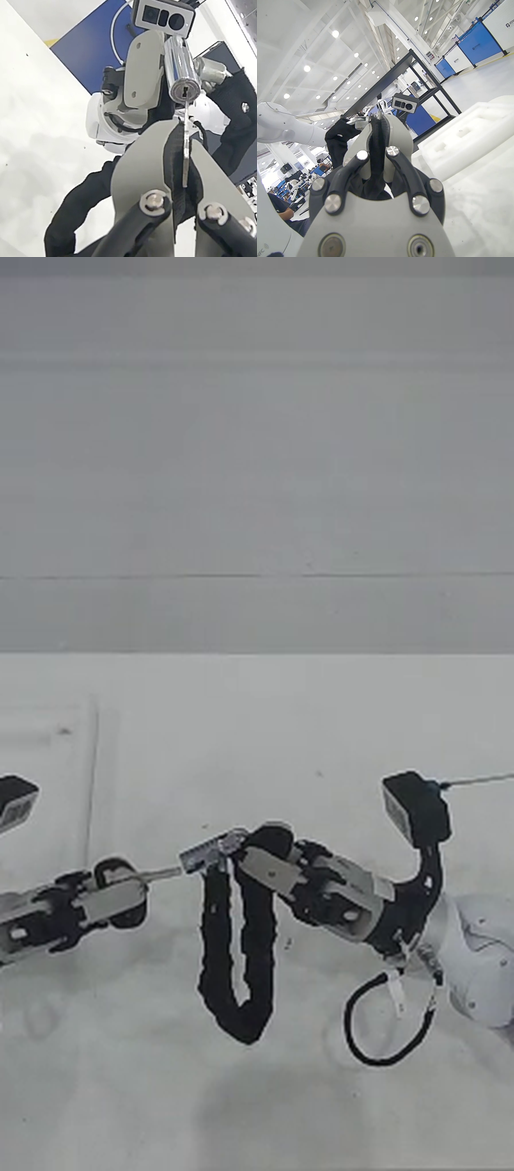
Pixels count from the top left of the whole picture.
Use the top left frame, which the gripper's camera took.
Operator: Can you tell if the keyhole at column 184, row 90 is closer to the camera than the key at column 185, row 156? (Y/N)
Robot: N
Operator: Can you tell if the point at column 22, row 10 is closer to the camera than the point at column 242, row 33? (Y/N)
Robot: Y
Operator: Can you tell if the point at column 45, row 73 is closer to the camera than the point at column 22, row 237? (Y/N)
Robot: N
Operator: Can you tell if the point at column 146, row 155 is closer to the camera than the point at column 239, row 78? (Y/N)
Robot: Y
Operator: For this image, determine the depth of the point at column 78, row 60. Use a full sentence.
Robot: The range from the camera to the point at column 78, row 60 is 121.7 centimetres.
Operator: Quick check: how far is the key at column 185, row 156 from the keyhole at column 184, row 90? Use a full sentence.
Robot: The real-world distance between the key at column 185, row 156 and the keyhole at column 184, row 90 is approximately 5.1 centimetres.
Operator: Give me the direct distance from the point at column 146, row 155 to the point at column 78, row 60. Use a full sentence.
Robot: The vector from the point at column 146, row 155 to the point at column 78, row 60 has a length of 117.0 centimetres.
